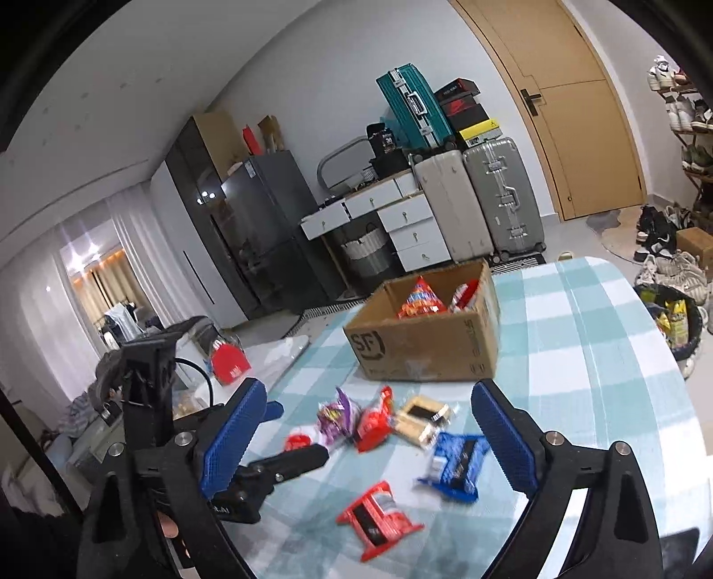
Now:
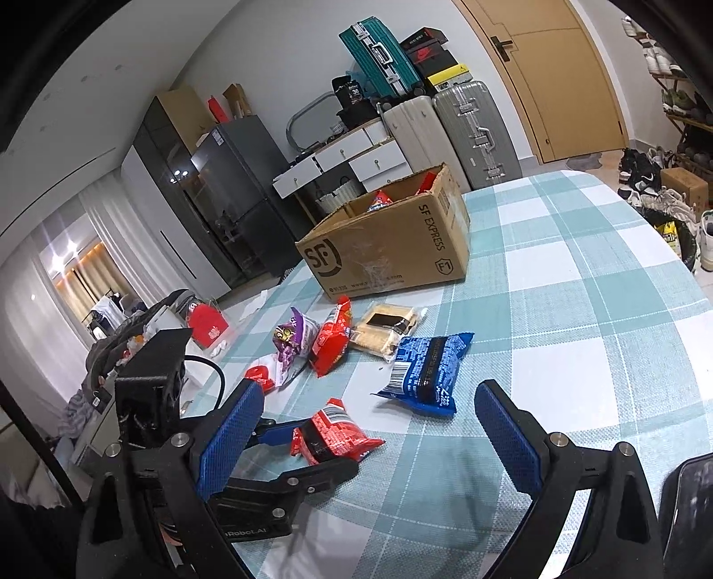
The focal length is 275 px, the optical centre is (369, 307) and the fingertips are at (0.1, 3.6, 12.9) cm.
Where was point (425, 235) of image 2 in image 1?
[465, 342]
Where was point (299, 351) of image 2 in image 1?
[346, 433]
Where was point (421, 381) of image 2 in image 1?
[454, 474]
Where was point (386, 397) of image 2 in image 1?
[423, 483]
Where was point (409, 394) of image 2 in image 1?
[444, 483]
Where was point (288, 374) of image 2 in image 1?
[331, 447]
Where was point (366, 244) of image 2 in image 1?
[411, 342]
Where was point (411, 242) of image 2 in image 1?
[451, 345]
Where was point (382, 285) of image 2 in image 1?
[419, 375]
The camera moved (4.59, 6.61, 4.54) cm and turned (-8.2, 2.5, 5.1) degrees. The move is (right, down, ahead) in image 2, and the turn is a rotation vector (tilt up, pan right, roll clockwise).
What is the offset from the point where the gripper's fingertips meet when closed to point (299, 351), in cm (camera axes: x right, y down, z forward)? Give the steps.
In image 1: (346, 433)
Lens distortion: small
Corrected for the turn = (346, 433) rotated by (8.2, -2.5, -5.1) degrees = (344, 390)
Shift in x = 344 - 299 = 45 px
Pixels from centre = 344 - 369 = -25 px
Depth = (focal length × move right - pixels from centre × move ahead) / shift = (275 × 4.59 - (-25) × 4.54) / 45 = (1262.25 - (-113.5)) / 45 = 1375.75 / 45 = 30.6 cm
Right of the camera ≈ -8.1 cm
Down from the camera ≈ 5.0 cm
Offset = (right, down, depth) - fingertips = (-8.1, 5.0, 30.6) - (0.1, 3.6, 12.9) = (-8.2, 1.4, 17.7) cm
Would closing now pinch that exact spot? no
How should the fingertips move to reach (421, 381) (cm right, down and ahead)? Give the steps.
In image 1: (454, 474)
Lens distortion: too large to triangulate
Depth by eye ≈ 19.5 cm
Right of the camera ≈ 3.8 cm
Down from the camera ≈ 5.4 cm
Offset = (right, down, depth) - fingertips = (3.8, 5.4, 19.5) - (0.1, 3.6, 12.9) = (3.7, 1.8, 6.6) cm
Would closing now pinch that exact spot? no
